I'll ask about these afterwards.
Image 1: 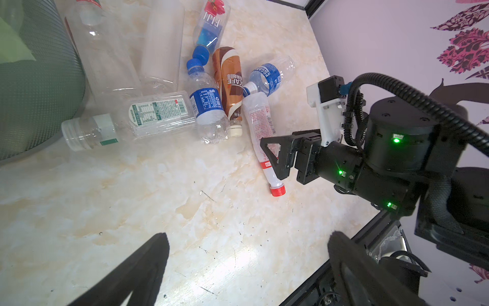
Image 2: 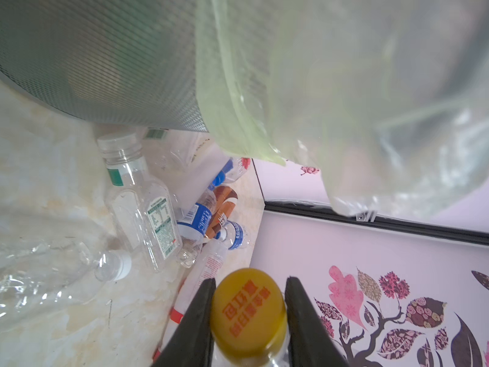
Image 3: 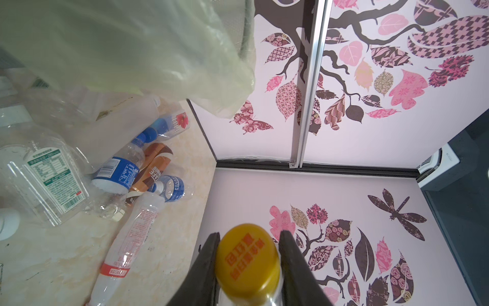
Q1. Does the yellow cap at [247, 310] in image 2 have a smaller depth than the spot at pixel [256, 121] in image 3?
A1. yes

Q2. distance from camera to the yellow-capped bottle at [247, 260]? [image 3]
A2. ~0.071 meters

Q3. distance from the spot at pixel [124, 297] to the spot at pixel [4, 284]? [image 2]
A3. ~0.134 meters

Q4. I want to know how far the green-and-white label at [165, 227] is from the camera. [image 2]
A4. ~0.263 meters

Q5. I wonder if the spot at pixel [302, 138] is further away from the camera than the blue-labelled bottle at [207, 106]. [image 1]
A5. no

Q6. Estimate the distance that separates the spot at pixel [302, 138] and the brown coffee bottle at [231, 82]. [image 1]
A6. ~0.172 meters

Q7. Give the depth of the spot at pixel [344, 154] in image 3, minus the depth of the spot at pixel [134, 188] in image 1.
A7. 0.507 meters

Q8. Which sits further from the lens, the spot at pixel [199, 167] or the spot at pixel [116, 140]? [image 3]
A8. the spot at pixel [199, 167]

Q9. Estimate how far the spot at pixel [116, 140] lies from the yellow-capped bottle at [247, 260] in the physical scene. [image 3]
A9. ~0.315 meters

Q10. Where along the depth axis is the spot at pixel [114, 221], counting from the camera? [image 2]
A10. ~0.262 meters

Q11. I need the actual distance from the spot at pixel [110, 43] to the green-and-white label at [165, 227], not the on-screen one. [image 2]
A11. ~0.206 meters

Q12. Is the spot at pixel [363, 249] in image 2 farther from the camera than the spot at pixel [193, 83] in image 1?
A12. yes

